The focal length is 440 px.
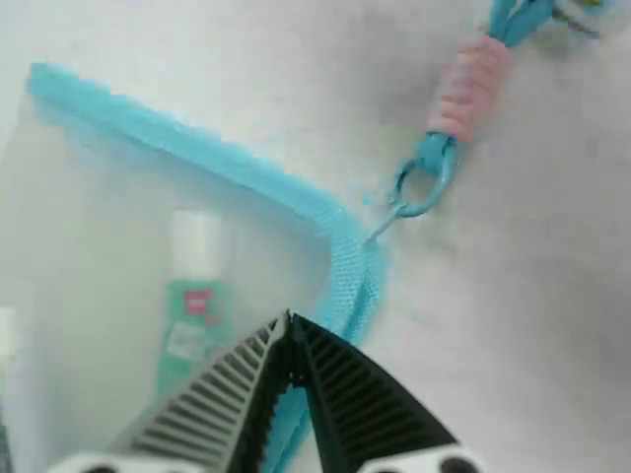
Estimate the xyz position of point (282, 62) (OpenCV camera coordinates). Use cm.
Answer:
(-1.2, -6.6, 16.8)

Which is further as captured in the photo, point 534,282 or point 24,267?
point 24,267

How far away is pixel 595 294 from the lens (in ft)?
0.451

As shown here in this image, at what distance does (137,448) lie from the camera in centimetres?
7.7

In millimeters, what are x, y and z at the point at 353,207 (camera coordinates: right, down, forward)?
(14, -11, 162)

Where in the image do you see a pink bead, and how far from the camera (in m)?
[468,89], 0.143 m

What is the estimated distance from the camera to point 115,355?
0.193 m

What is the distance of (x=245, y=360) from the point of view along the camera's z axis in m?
0.101

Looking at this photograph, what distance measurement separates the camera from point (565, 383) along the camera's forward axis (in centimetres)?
13.9

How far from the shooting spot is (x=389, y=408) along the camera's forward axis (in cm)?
8.9

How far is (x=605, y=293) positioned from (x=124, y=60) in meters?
0.198

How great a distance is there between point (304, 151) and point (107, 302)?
0.108 meters

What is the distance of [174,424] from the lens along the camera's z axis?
0.083 meters

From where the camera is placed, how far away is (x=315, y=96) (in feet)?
0.541

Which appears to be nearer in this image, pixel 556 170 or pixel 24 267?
pixel 556 170

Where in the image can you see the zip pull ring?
[424,181]

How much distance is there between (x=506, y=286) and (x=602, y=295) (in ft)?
0.090

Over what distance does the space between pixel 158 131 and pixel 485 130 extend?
0.125 metres
